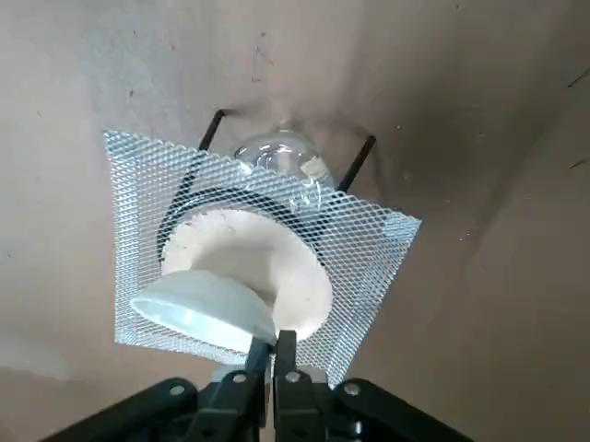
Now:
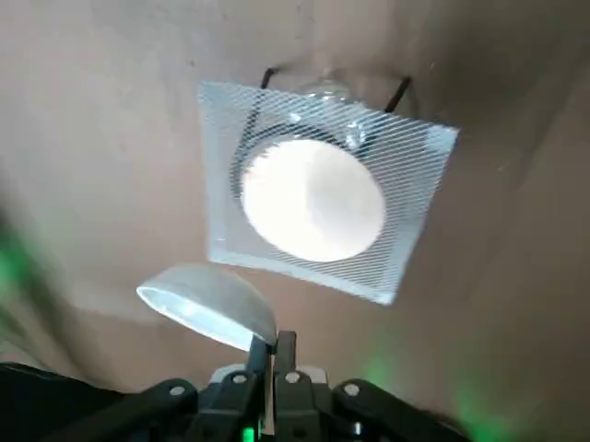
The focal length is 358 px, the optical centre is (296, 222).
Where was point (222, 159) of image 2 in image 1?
[142, 221]
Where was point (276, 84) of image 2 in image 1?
[227, 127]
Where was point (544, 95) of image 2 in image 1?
[506, 168]
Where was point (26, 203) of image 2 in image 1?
out of view
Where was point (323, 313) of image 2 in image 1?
hidden
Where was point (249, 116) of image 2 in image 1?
[176, 175]
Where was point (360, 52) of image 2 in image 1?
[321, 104]
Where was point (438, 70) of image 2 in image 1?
[401, 132]
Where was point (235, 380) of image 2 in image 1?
on the gripper
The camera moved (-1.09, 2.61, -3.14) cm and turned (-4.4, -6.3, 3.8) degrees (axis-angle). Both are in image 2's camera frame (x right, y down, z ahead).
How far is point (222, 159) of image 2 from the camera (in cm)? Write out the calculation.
Same point in image 1: (142, 221)
Lens distortion: small
Without the rotation = (142, 221) rotated by (4.4, 6.3, -3.8) degrees = (186, 203)
Disparity in y = 203 − 159 = 44 px
Pixels from centre = 203 − 222 = -19 px
Depth = (focal length × move down − pixels from centre × move ahead) / disparity = (358 × 2.61 − (-19) × (-3.14)) / 44 = (934.38 − 59.66) / 44 = 874.72 / 44 = 19.9 cm
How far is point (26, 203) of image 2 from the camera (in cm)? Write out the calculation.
Same point in image 1: out of view, so can't triangulate
Depth ≈ 47.1 cm
